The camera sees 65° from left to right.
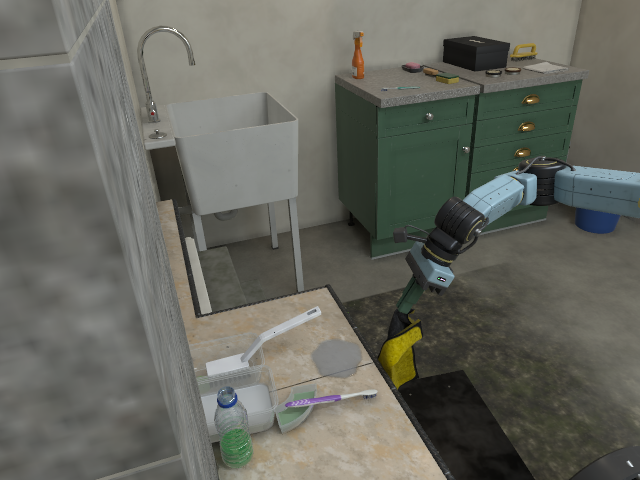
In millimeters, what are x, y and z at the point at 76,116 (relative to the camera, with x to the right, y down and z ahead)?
(-85, -43, 175)

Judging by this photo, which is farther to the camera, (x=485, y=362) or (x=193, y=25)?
(x=193, y=25)

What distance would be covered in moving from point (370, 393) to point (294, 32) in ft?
6.675

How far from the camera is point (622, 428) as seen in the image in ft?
5.509

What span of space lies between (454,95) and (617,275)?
118.8 centimetres

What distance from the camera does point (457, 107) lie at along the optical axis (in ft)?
7.745

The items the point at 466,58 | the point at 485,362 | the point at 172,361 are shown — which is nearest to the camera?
the point at 172,361

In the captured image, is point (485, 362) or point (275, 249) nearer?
point (485, 362)

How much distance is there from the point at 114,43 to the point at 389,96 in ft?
6.161

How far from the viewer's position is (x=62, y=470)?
9.57 inches

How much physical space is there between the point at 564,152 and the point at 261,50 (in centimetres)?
167.8

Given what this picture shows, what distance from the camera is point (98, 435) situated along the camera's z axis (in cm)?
24.1

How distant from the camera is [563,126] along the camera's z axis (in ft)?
8.559

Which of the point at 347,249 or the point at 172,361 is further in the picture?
the point at 347,249

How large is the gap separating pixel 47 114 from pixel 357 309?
2186 millimetres

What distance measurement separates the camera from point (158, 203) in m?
1.822

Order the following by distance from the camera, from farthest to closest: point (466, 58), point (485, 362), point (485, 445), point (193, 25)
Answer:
point (466, 58) > point (193, 25) > point (485, 362) > point (485, 445)

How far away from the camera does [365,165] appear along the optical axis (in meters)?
2.496

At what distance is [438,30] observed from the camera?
2.733m

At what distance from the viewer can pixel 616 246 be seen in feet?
8.775

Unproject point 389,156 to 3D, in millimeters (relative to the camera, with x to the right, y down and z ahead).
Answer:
(325, -391, 2353)

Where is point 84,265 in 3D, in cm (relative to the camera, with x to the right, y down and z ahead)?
(-9.4, 1.0, 20.0)

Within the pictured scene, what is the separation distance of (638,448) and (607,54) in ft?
7.900
